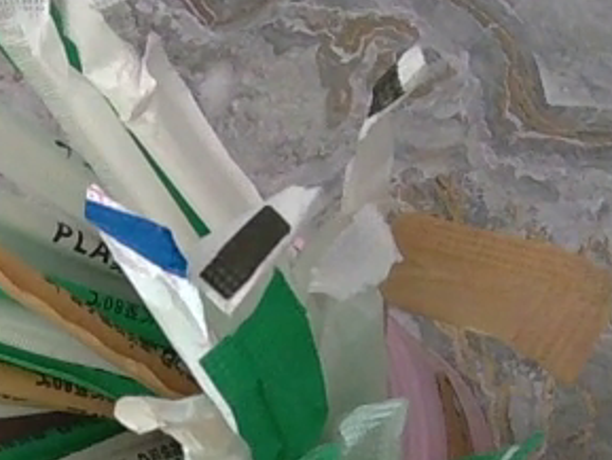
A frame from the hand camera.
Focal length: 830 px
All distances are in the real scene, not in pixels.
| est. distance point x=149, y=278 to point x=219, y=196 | 58 mm |
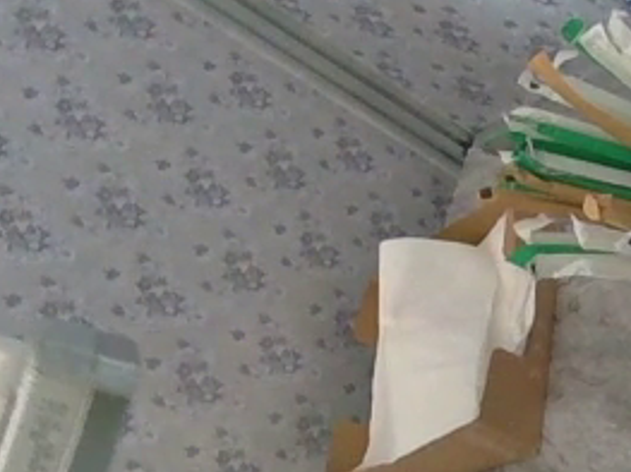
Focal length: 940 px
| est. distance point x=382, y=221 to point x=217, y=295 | 206 mm |
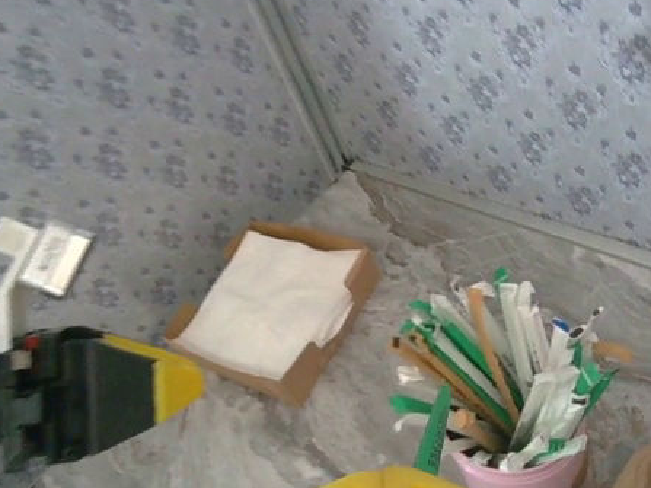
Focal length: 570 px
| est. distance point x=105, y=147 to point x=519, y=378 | 560 mm |
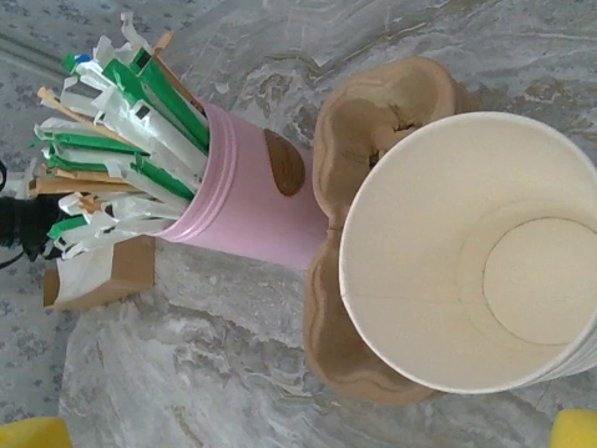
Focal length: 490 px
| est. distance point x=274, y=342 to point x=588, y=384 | 265 mm |
